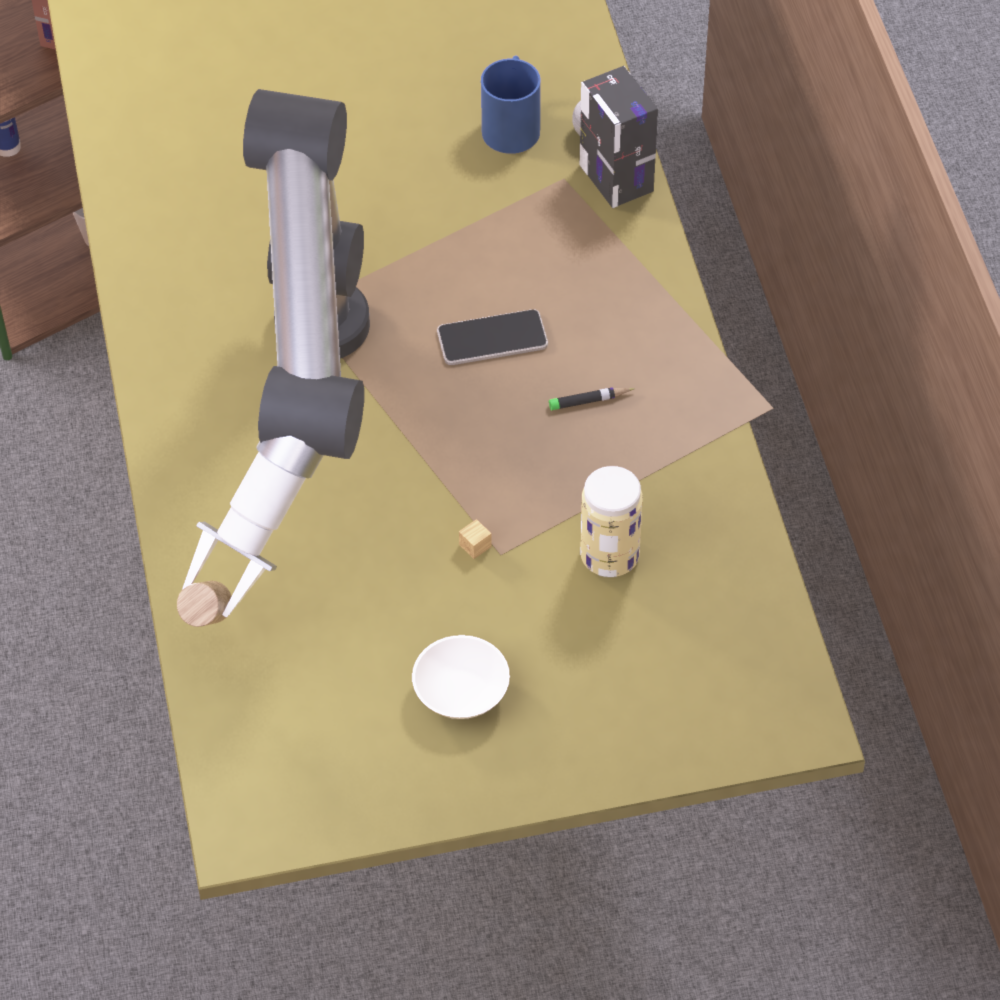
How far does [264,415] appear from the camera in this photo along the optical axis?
10.828ft

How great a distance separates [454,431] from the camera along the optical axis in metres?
3.666

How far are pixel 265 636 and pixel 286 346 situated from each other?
1.267 ft

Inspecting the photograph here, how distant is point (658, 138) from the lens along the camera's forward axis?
5038 mm

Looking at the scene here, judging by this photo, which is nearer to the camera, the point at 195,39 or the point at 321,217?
the point at 321,217

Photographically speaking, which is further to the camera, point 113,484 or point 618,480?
point 113,484

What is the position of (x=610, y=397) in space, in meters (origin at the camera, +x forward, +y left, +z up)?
(3.687, -0.147, 0.136)

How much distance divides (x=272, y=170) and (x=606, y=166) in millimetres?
635

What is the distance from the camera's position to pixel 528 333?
3754 mm

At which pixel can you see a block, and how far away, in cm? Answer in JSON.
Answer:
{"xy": [475, 539], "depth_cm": 352.6}

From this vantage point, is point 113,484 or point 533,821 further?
point 113,484

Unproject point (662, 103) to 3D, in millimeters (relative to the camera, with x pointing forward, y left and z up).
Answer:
(5091, -298, 727)

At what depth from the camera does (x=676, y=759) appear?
3365 mm

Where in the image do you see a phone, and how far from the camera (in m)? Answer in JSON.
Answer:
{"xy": [492, 337], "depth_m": 3.750}

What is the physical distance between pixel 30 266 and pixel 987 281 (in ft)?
6.288

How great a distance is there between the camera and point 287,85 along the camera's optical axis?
13.283 ft

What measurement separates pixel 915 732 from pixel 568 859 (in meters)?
0.582

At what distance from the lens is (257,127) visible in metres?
3.380

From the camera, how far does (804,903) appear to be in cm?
411.3
